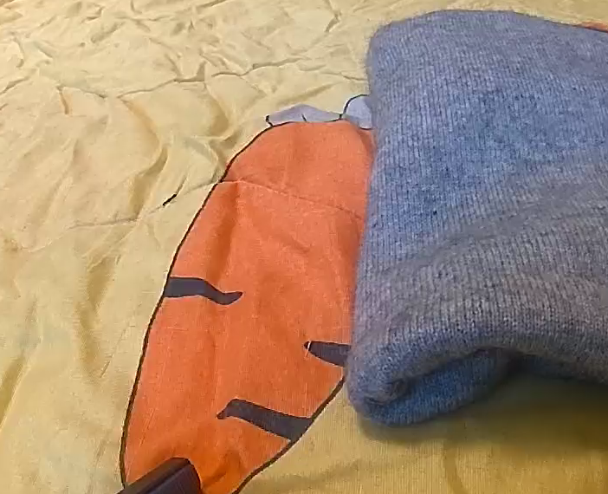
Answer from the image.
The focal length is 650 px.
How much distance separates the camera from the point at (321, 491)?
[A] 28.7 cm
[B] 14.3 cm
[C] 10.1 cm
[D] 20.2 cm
[B]
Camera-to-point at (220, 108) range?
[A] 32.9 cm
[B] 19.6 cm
[A]
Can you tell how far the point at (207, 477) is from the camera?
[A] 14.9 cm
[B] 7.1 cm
[A]
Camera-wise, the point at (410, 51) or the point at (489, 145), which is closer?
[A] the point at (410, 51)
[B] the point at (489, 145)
[B]
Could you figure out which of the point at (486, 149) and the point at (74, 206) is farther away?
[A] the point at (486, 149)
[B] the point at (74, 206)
[B]
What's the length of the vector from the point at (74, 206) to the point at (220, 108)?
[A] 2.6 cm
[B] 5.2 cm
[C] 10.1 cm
[C]
